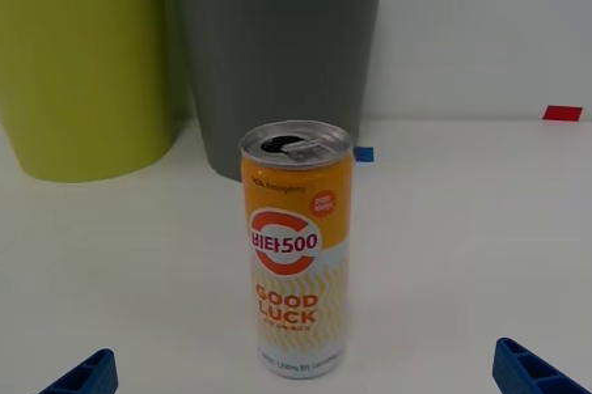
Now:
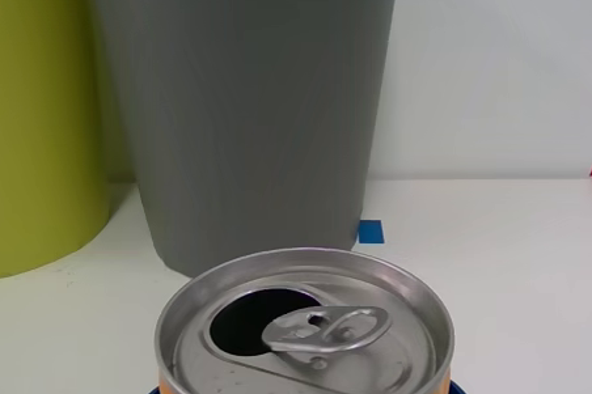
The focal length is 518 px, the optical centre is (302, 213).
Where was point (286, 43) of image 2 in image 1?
[302, 18]
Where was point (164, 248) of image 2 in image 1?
[215, 160]
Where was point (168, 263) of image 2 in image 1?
[217, 170]
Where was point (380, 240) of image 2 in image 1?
[371, 160]
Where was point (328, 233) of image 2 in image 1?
hidden
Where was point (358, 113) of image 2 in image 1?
[352, 65]
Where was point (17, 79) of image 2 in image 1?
[120, 39]
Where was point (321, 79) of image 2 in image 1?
[326, 41]
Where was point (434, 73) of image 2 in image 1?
[417, 36]
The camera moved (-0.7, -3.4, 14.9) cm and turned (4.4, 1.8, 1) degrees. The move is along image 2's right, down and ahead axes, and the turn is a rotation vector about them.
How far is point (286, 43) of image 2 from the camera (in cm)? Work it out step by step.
Same point in image 1: (302, 18)
Lens distortion: small
With the camera's turn undone = (302, 18) rotated by (-4.4, -1.8, -1) degrees = (283, 62)
Parallax in y = 62 - 43 = 19 px
Pixels from centre = 62 - 213 = -151 px
Depth = (focal length × move down - pixels from centre × move ahead) / parallax = (518 × (-3.4) - (-151) × 14.9) / 19 = (-1761.2 - (-2249.9)) / 19 = 488.7 / 19 = 25.7 cm
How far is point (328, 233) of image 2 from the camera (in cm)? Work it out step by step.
Same point in image 1: hidden, so can't triangulate
Depth by eye ≈ 34.4 cm
